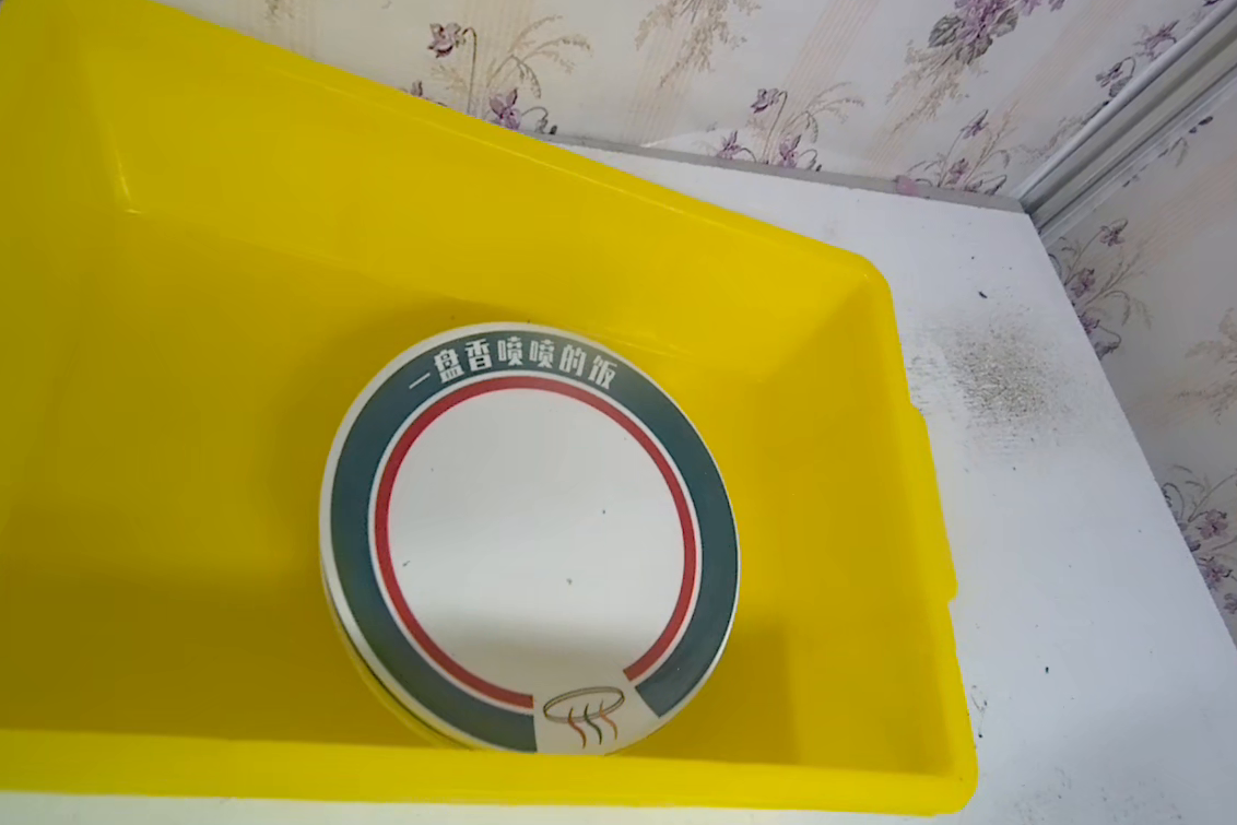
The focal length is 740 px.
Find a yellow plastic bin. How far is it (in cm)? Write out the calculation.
Pixel: (16, 597)
Opposite edges: (315, 797), (332, 70)
Apparent size = sqrt((332 - 315)^2 + (797 - 70)^2) = 727 px
Real size ≈ 24.2 cm
Depth = focal length * real size / apparent size = 740 * 24.2 / 727 = 24.6 cm
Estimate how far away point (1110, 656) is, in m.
0.486
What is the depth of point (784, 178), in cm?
53.7
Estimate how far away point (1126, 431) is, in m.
0.596
